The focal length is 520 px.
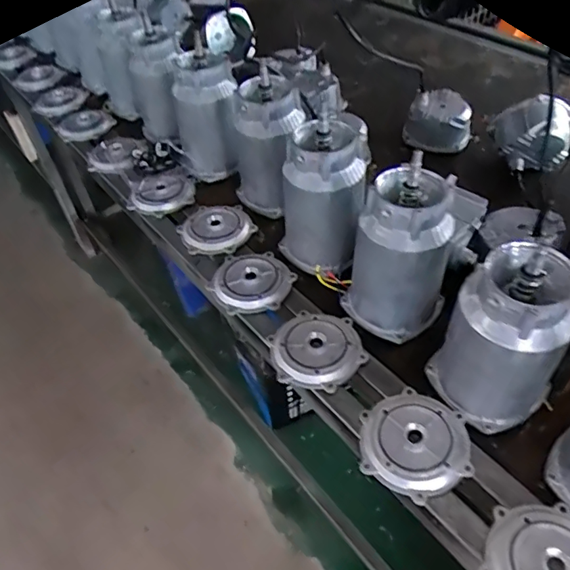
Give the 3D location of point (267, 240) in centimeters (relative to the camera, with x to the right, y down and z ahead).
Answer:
(-3.0, -7.6, 90.4)

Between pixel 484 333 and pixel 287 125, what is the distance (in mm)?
478

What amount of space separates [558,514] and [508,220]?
0.42m

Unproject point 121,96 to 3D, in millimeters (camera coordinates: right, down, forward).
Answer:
(-407, -469, 1308)

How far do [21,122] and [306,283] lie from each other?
3.615ft

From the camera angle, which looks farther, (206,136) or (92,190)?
(92,190)

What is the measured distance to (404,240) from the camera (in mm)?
645

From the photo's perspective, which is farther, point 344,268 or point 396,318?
point 344,268

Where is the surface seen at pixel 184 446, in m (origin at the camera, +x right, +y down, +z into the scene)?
(-0.302, 0.483, 1.571)

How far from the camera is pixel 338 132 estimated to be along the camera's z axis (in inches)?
29.62

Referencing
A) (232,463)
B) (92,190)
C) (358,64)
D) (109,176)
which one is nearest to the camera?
(109,176)

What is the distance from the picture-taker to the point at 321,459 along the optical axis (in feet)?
4.82

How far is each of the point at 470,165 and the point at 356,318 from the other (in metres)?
0.51

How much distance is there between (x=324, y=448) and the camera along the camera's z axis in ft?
4.87

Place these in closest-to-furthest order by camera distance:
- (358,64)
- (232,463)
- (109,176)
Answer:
(109,176) < (358,64) < (232,463)

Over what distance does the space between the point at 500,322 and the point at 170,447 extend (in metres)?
1.27

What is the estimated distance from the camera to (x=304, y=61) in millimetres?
1218

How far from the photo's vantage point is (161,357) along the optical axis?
180.4cm

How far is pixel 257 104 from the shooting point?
0.85 meters

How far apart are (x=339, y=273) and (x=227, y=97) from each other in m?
0.39

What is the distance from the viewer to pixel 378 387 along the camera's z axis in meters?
0.71

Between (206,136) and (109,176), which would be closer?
(206,136)

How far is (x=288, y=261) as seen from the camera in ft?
2.93
